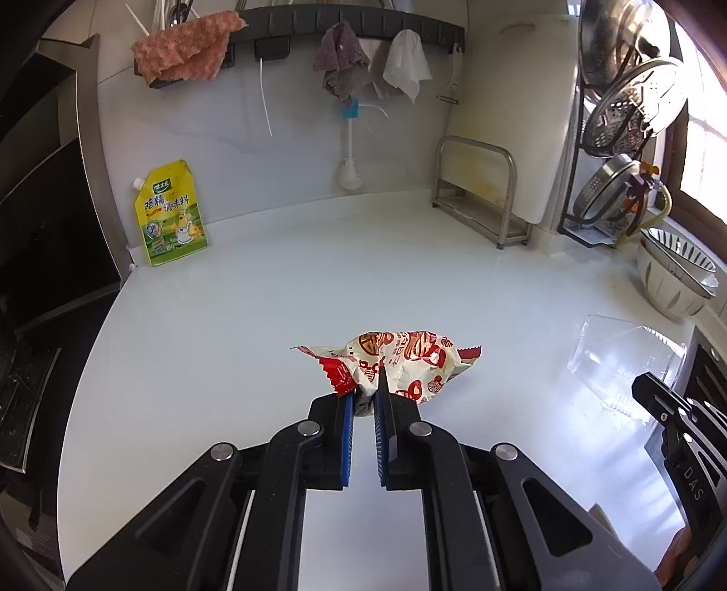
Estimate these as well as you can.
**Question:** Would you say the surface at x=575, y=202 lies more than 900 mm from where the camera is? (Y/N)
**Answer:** N

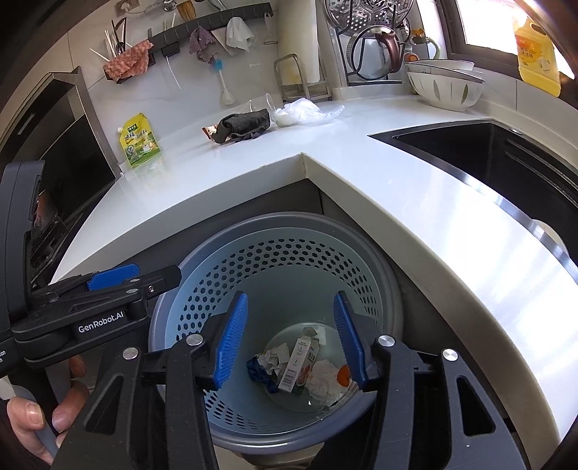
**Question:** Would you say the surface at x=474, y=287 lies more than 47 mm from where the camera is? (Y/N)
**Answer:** Y

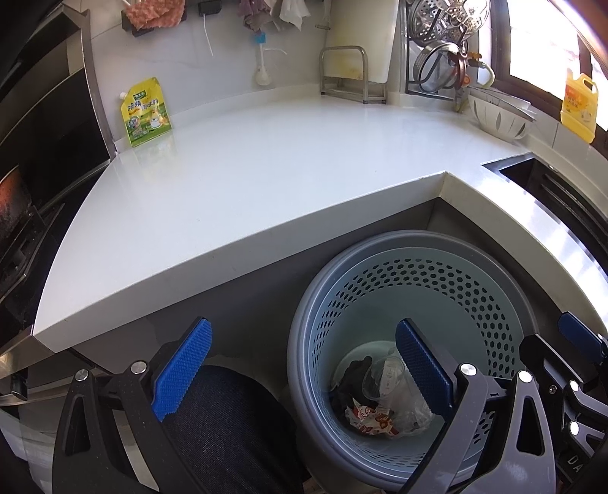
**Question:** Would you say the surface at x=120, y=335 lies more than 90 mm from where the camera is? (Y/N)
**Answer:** Y

